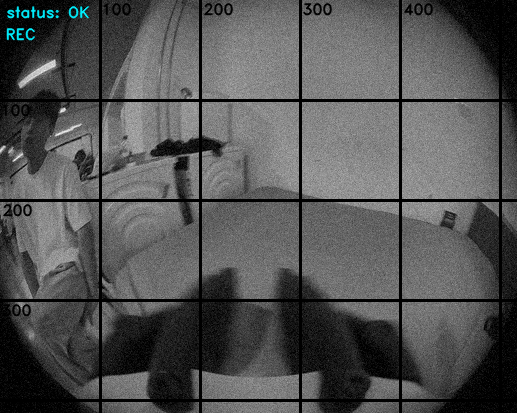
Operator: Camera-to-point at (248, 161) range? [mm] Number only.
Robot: 1402
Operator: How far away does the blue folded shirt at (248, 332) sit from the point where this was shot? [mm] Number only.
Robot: 284
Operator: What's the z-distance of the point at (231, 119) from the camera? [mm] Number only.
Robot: 1316
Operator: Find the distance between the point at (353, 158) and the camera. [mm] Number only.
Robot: 925
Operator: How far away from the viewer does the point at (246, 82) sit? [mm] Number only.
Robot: 1093
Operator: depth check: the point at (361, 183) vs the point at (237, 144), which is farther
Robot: point at (237, 144)
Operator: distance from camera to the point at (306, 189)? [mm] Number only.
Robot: 1204
